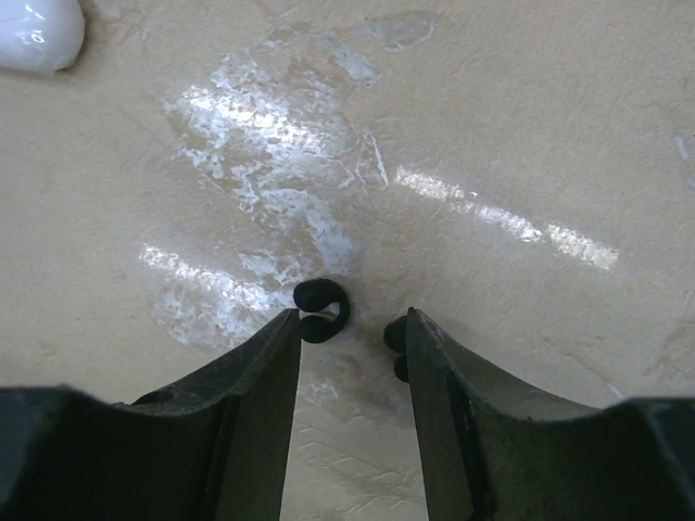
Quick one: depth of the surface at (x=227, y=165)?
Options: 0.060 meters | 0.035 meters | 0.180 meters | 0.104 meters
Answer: 0.180 meters
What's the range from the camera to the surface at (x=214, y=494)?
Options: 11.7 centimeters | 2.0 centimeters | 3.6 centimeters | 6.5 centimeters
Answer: 6.5 centimeters
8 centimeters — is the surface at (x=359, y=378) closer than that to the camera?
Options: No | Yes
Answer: No
